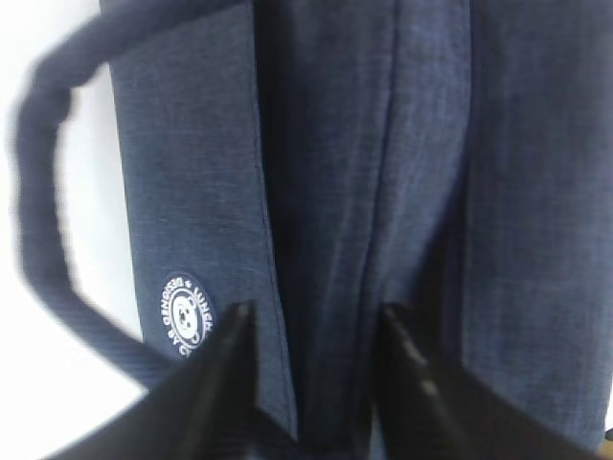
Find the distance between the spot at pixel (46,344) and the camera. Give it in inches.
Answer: 10.4 inches
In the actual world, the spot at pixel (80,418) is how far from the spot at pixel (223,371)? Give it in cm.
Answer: 24.3 centimeters
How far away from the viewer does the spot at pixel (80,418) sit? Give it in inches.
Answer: 10.9 inches
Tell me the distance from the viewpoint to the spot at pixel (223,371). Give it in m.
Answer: 0.085 meters
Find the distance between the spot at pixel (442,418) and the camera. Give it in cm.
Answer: 7.0 centimeters
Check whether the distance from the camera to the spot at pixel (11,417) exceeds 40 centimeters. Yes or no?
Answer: no
